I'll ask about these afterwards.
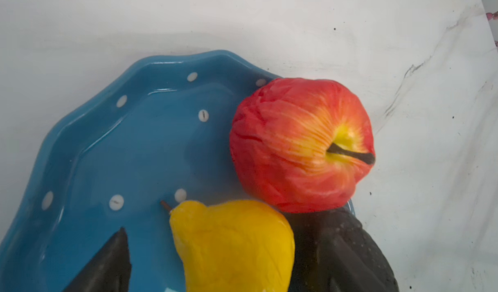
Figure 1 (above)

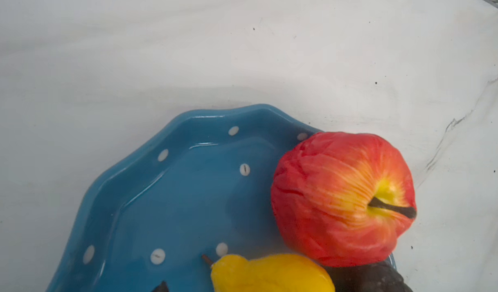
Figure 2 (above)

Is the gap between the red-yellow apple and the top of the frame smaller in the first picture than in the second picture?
yes
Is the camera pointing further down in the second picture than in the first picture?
no
